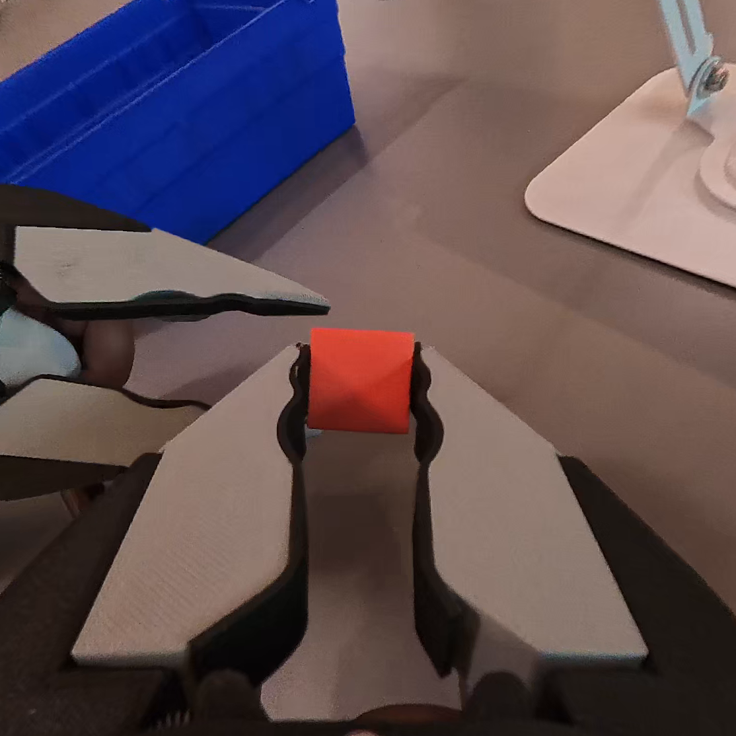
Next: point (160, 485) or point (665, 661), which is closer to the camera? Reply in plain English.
Point (665, 661) is nearer.

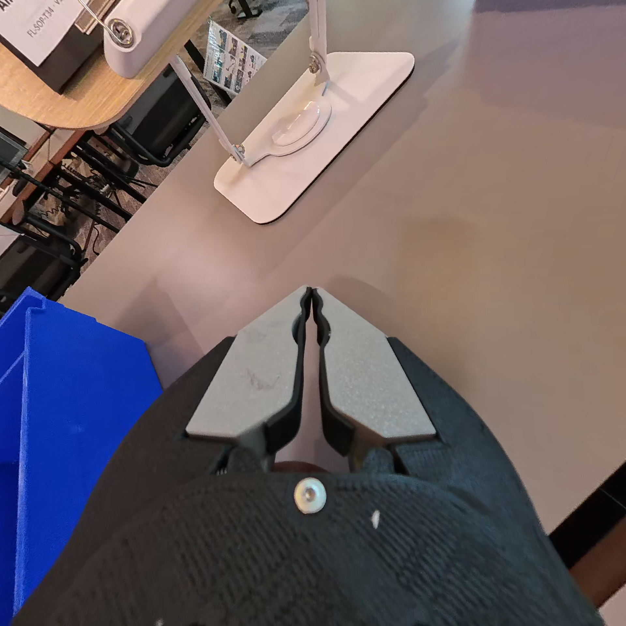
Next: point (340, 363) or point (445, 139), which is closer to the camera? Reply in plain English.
Point (340, 363) is nearer.

